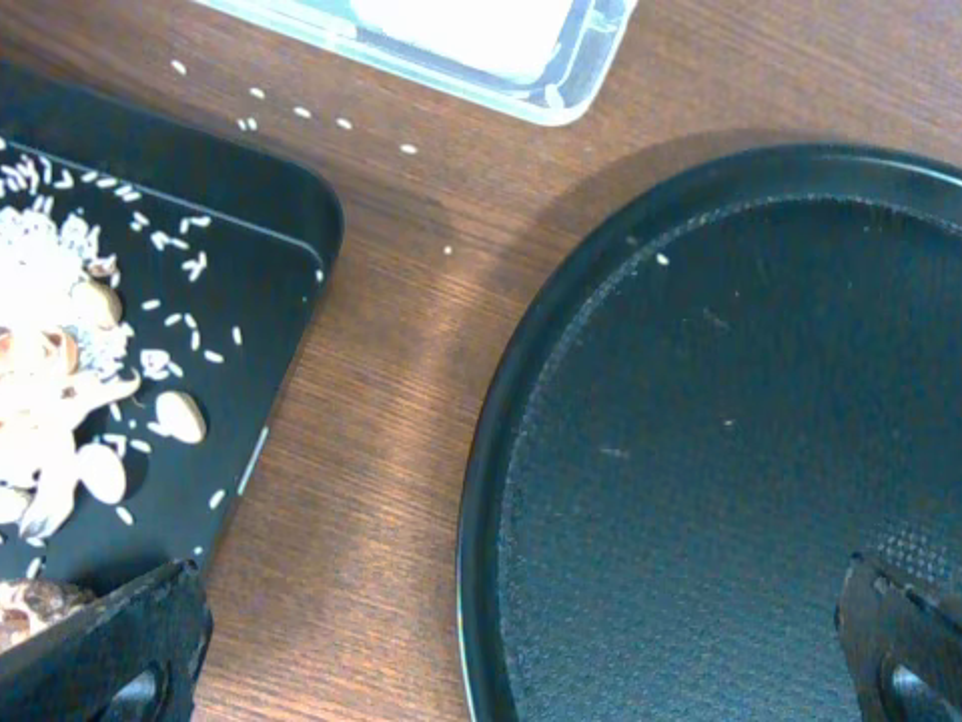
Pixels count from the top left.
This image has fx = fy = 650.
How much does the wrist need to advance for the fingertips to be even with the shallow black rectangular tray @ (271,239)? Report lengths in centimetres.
17 cm
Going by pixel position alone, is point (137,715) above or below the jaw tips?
below
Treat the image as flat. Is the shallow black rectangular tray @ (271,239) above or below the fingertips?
above
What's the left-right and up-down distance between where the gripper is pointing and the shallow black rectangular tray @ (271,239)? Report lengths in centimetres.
10 cm to the left, then 1 cm up
